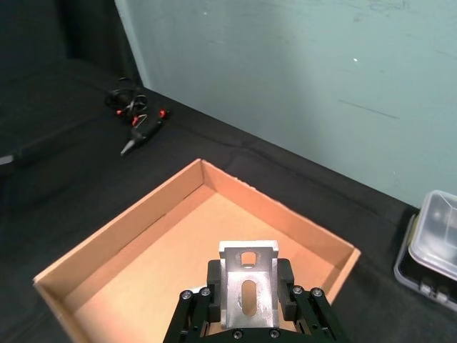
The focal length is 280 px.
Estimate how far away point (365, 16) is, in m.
0.49
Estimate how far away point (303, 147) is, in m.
0.76
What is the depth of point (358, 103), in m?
0.59
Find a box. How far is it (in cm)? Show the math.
Pixel: (111, 291)
Edges: (34, 285), (308, 220)
Apparent span = √((308 − 34)² + (285 − 220)²) = 282 px
Real span ≈ 25.1 cm
Depth = focal length × real span ÷ apparent span = 280 × 25.1 ÷ 282 = 24.9 cm
